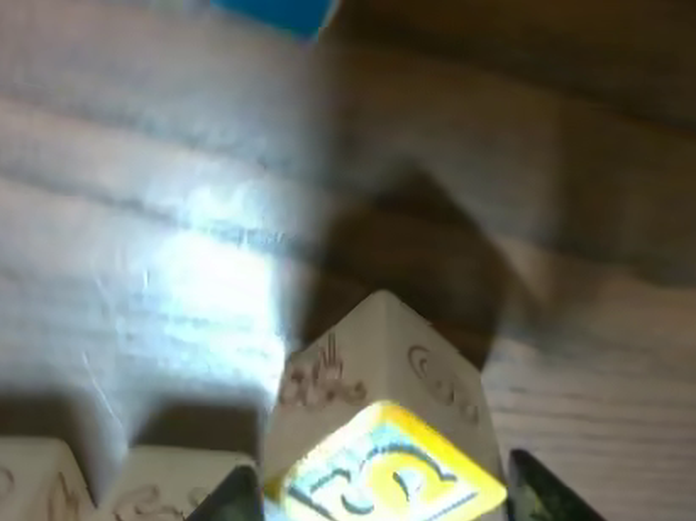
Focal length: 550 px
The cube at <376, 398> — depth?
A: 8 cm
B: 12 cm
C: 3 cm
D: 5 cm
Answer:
A: 8 cm
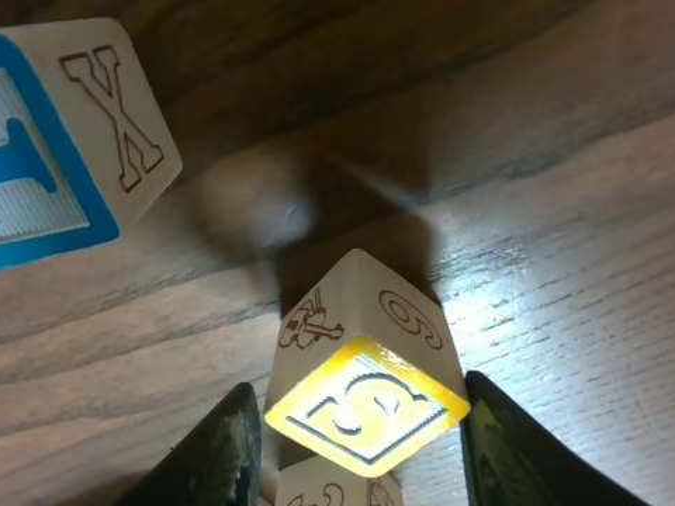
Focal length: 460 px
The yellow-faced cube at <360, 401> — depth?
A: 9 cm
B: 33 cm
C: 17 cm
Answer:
A: 9 cm
